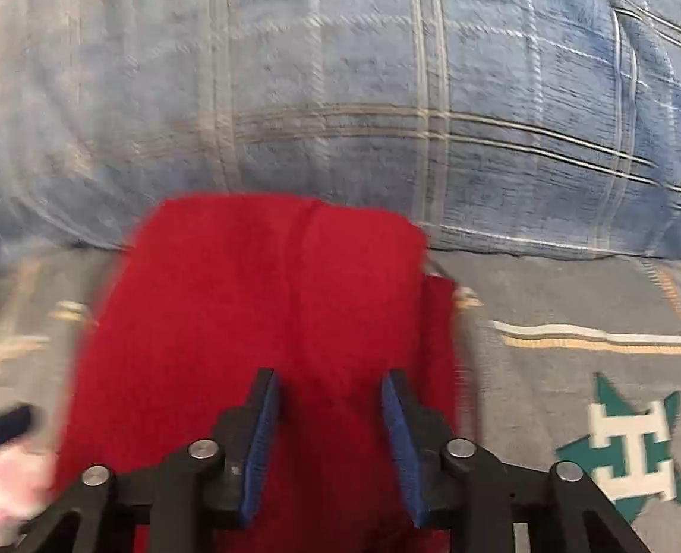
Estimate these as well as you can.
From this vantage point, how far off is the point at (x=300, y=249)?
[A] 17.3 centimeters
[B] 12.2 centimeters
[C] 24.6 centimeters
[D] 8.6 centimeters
A

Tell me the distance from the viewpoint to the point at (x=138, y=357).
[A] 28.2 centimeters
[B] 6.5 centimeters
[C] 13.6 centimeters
C

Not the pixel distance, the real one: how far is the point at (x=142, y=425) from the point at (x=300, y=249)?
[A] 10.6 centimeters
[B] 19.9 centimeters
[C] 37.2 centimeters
A

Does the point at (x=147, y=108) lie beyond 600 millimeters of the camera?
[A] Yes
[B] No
B

